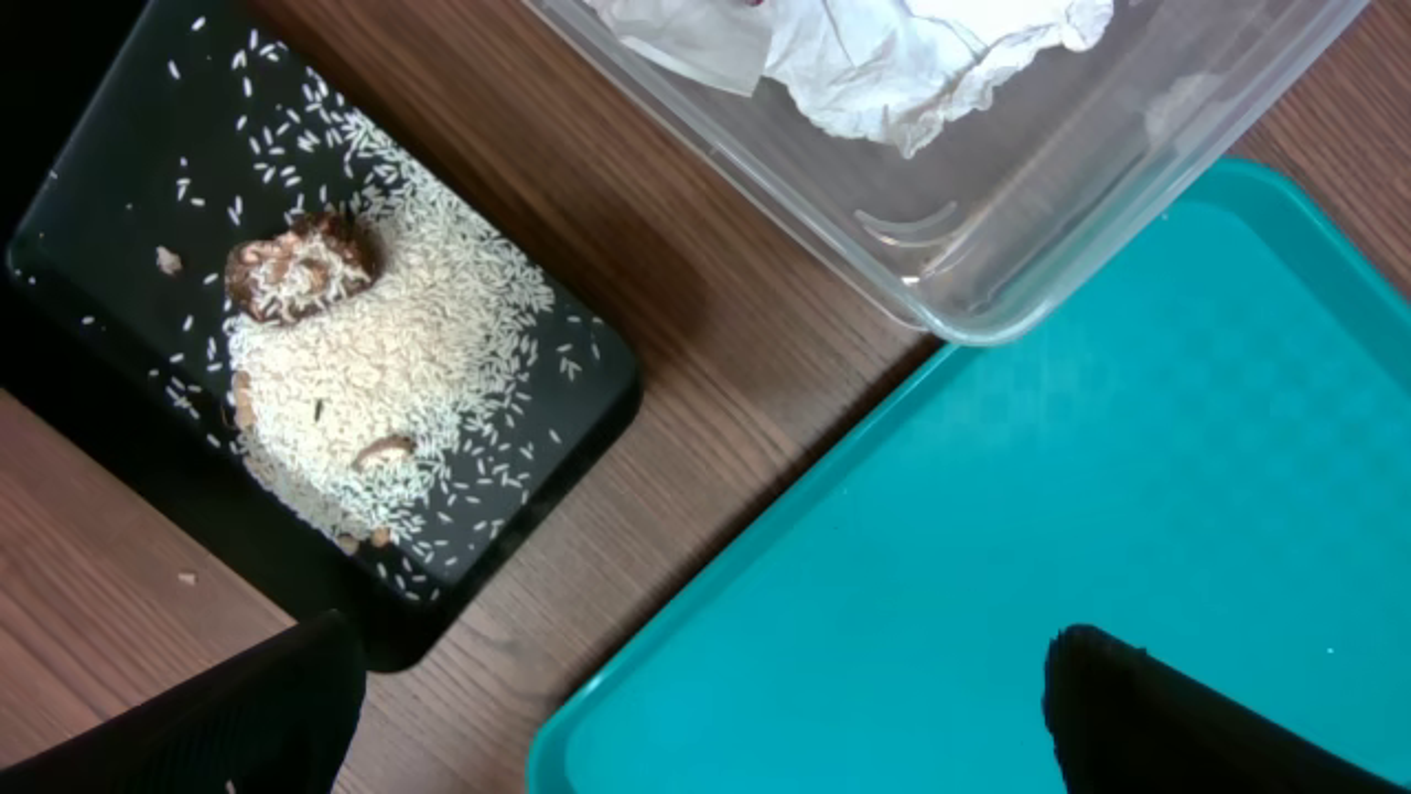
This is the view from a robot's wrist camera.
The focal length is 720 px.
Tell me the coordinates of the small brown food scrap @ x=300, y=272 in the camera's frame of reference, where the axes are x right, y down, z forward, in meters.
(-0.162, -0.051, 0.283)
